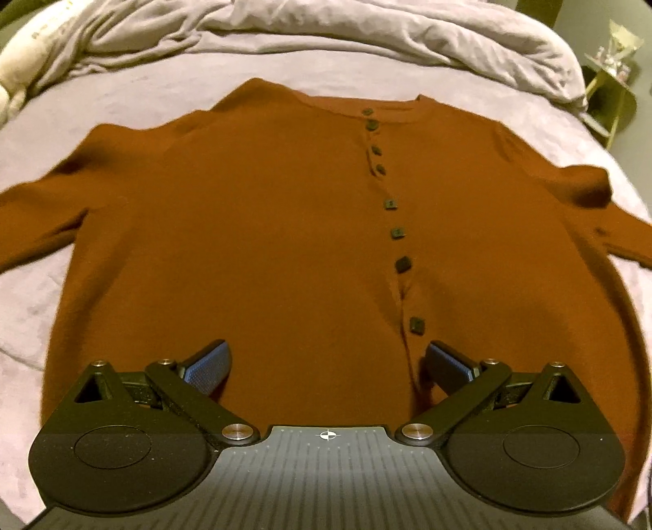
distance from camera to the lilac bed cover @ (122, 102) (cm):
34
the crumpled lilac duvet @ (326, 33)/the rust-brown buttoned cardigan @ (264, 228) closer to camera:
rust-brown buttoned cardigan
closer to viewer pixel (425, 404) vs pixel (114, 77):
pixel (425, 404)
pixel (121, 158) range from camera (cm):
23
pixel (281, 239) range from camera (cm):
20
depth to pixel (366, 43) (cm):
47
depth at pixel (305, 72) (cm):
39
